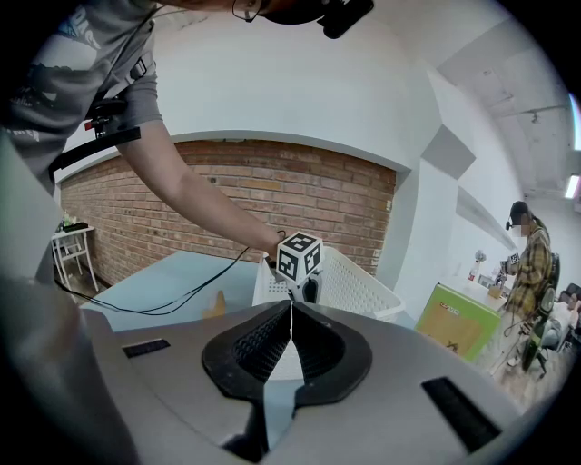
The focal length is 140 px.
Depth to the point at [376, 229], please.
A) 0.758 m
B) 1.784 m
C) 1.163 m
A
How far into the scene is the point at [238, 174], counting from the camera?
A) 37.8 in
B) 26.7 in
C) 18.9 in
B
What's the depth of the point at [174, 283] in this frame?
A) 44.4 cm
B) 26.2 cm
A
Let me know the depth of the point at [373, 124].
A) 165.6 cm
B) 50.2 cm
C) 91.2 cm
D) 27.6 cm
B
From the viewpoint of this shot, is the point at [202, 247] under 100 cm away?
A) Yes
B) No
A
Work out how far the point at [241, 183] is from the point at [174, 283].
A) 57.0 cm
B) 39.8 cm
A
